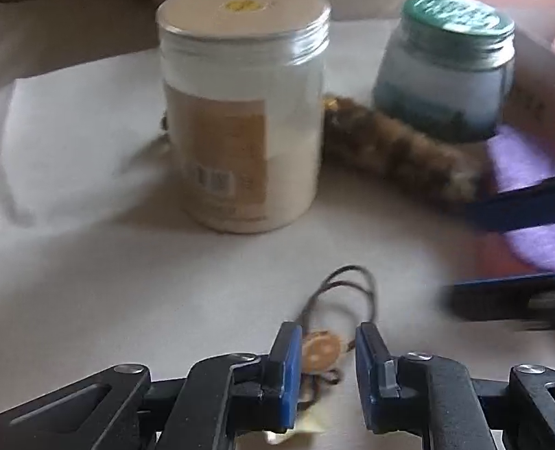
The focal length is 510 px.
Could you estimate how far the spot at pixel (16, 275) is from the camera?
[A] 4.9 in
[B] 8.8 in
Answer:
[B] 8.8 in
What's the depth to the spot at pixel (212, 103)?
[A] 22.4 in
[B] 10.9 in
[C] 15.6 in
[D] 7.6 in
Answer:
[D] 7.6 in
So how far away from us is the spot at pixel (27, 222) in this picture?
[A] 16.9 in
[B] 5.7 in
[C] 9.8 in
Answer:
[C] 9.8 in
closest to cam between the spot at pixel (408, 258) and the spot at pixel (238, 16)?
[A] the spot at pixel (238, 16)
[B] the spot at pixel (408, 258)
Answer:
[A] the spot at pixel (238, 16)
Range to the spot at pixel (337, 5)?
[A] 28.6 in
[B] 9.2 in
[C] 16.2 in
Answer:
[C] 16.2 in
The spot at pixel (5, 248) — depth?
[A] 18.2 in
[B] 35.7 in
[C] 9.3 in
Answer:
[C] 9.3 in
